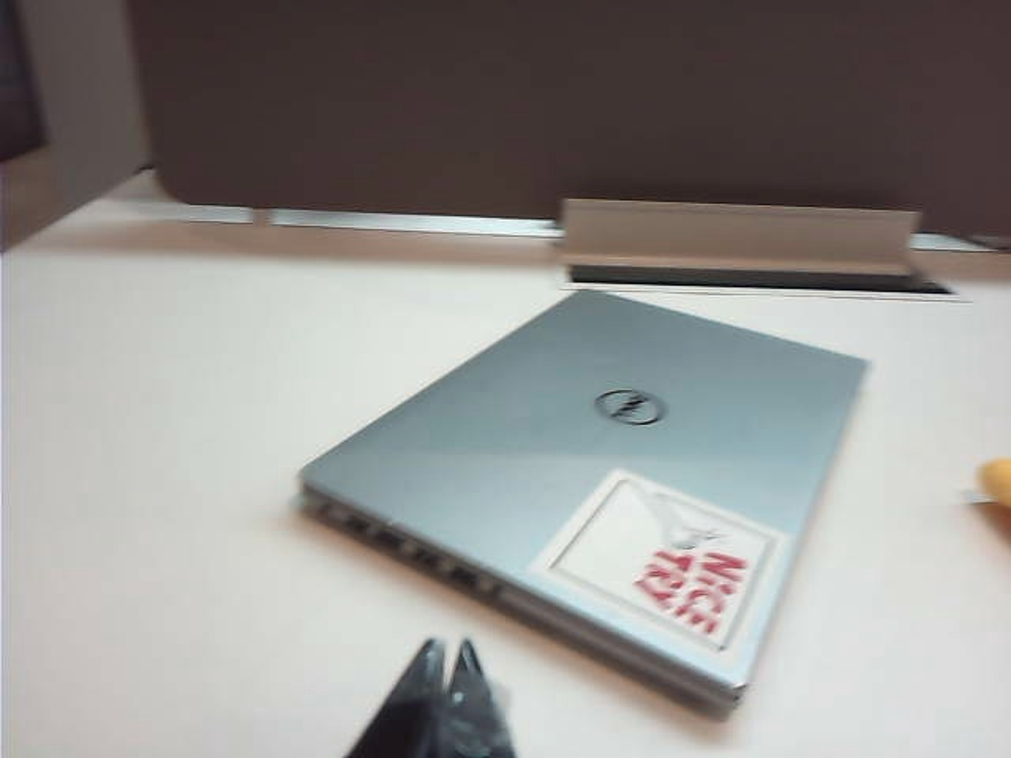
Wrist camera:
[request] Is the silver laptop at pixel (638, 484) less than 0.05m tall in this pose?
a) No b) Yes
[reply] b
